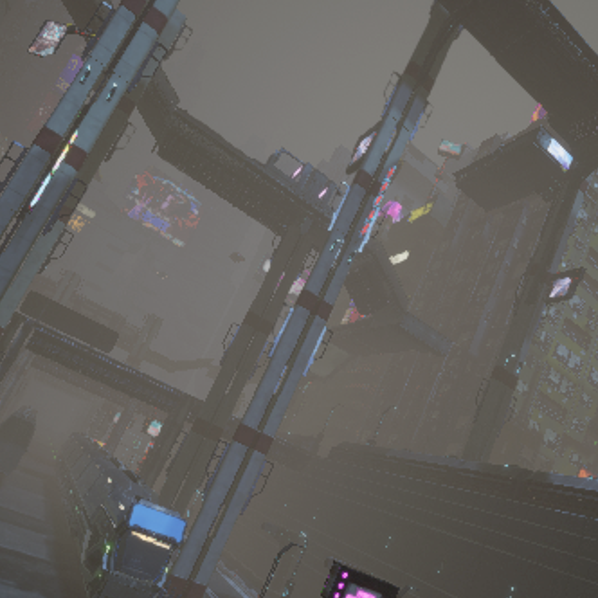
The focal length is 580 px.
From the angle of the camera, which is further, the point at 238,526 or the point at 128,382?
the point at 238,526

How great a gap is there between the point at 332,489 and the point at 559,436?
2744 cm

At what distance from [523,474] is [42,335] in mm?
36564

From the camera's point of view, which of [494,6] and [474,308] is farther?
[474,308]

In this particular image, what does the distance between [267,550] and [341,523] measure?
1165 centimetres

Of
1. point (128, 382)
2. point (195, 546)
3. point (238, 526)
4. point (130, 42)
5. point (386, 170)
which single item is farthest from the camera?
point (238, 526)

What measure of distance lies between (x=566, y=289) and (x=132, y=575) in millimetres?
34709

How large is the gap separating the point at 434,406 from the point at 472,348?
717cm

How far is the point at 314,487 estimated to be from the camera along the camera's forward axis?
164 ft

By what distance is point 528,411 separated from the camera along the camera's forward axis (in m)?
55.5

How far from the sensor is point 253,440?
110 feet

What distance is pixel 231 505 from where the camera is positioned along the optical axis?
105ft

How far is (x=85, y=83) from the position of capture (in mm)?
32928

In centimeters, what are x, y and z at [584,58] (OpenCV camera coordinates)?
(1950, -1594, 4019)

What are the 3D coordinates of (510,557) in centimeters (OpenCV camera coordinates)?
(1098, 1340, 2712)

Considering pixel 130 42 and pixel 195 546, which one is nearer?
pixel 195 546

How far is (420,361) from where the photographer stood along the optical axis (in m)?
65.1

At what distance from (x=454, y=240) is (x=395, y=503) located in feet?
145

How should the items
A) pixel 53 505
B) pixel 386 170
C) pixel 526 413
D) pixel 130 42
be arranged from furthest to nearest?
pixel 526 413
pixel 53 505
pixel 386 170
pixel 130 42

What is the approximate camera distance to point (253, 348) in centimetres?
4504

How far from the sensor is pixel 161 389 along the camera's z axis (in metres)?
49.2

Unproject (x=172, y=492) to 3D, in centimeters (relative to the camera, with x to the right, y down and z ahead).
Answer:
(-901, 1410, 4100)

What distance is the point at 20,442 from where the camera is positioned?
5163 centimetres
